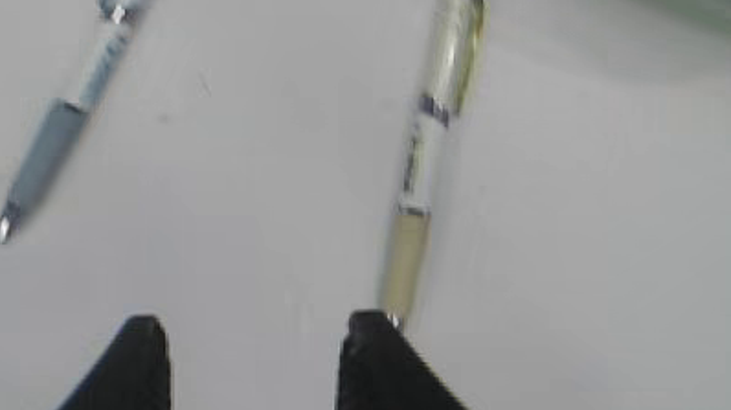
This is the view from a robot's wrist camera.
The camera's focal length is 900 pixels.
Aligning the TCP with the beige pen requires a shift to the right.
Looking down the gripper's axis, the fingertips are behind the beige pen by 0.19 m.
